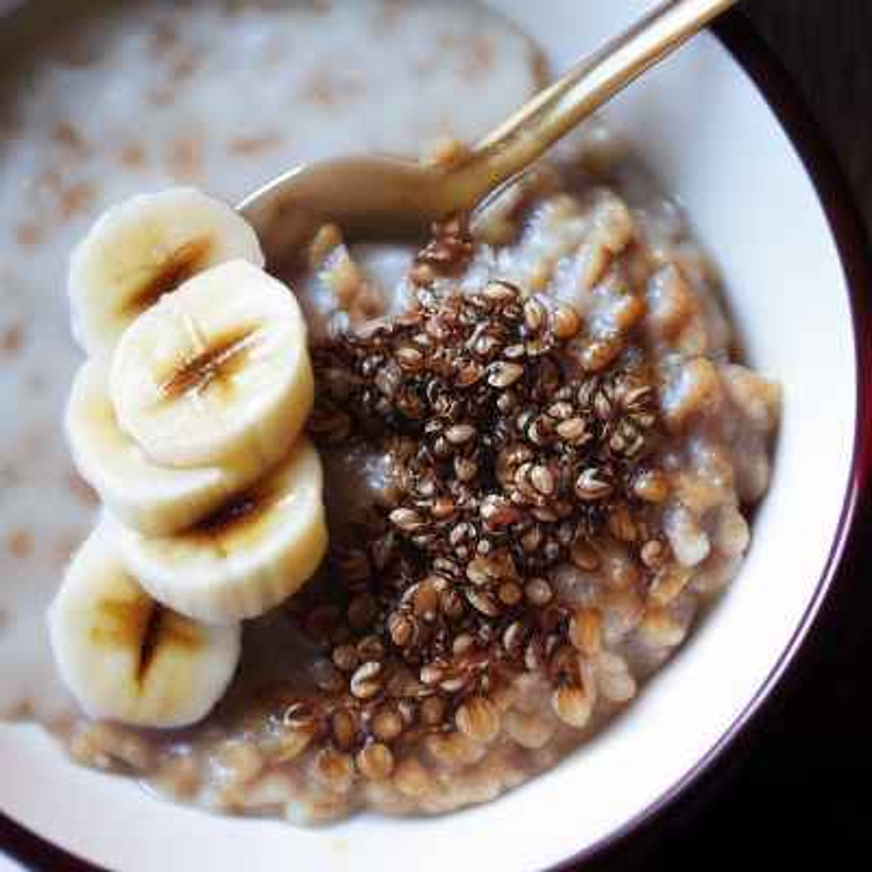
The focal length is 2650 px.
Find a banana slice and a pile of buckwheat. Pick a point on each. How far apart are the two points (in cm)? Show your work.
Banana slice: pixel (240, 548), depth ≈ 37.0 cm
Pile of buckwheat: pixel (469, 511), depth ≈ 37.5 cm
Difference across the image ≈ 3.3 cm
Depth difference = 37.5 - 37.0 = 0.5 cm
Straight-line distance = sqrt(difference across the image^2 + depth difference^2) = sqrt(3.3^2 + 0.5^2) = 3.3 cm
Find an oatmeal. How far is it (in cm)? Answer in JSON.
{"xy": [426, 417], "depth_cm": 37.9}
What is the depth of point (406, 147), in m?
0.397
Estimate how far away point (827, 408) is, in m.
0.380
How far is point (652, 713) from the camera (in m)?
0.383
